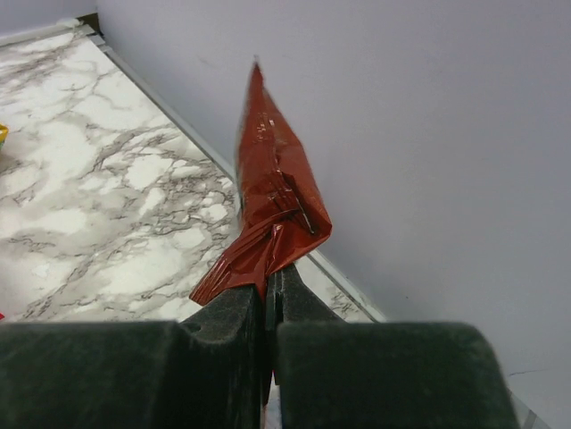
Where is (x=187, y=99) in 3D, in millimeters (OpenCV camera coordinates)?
(-132, -154, 464)

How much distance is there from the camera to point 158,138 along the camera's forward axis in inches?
17.28

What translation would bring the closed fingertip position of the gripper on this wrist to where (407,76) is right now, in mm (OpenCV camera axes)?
(94, -119, 103)

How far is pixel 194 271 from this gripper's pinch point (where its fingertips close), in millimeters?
231

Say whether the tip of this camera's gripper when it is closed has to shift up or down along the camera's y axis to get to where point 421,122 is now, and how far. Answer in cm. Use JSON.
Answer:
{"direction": "up", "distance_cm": 8.8}

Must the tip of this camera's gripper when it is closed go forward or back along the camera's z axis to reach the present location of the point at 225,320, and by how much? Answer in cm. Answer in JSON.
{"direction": "back", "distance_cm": 7.1}

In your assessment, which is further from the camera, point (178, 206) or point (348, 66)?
point (178, 206)

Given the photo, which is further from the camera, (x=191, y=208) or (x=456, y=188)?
(x=191, y=208)

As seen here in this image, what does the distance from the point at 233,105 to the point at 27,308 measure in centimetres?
29.1

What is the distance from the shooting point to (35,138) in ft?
1.304

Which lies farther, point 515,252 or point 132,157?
point 132,157

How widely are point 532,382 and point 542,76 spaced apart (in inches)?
10.91

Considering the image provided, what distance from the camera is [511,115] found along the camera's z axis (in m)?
0.219

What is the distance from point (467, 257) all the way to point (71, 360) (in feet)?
1.047

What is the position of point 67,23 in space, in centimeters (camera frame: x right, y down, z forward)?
(-33.0, -28.8, 52.1)

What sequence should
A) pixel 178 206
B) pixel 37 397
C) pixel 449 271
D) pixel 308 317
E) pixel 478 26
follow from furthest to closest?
pixel 178 206, pixel 449 271, pixel 478 26, pixel 308 317, pixel 37 397

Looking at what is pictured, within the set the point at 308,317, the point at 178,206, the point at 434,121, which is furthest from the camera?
the point at 178,206

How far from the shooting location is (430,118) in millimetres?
257

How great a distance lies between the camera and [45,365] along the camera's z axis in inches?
1.23

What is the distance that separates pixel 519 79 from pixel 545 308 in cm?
18.0

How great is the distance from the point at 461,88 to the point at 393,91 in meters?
0.051

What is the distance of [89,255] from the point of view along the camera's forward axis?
0.343 metres

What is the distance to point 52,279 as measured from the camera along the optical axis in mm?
323

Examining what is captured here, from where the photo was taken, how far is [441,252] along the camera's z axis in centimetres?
31.5

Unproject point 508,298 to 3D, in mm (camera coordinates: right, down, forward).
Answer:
(185, 68, 291)

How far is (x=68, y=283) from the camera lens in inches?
12.77

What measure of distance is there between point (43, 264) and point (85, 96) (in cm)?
23.2
